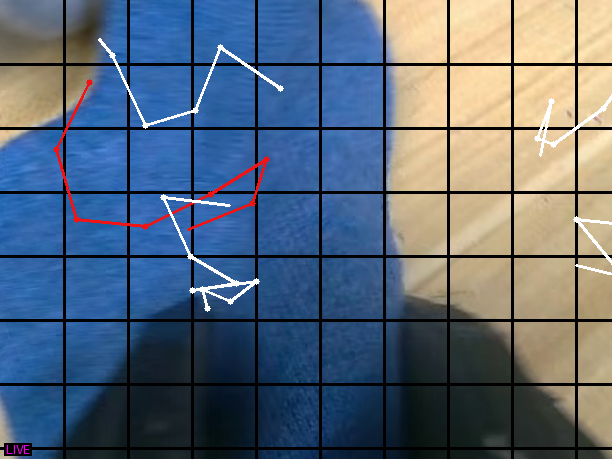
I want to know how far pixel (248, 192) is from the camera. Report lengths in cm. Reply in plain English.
Its depth is about 10.5 centimeters.
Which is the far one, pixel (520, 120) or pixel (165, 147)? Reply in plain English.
Pixel (520, 120) is deeper.
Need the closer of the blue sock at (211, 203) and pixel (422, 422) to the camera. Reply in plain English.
Pixel (422, 422) is in front.
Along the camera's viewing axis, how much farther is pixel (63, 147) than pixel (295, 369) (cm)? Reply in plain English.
The gap is 2.5 centimeters.
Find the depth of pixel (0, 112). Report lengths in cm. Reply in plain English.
I'd say 12.6 centimeters.
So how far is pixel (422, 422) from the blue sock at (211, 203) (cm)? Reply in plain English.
Straight line: 5.1 centimeters.
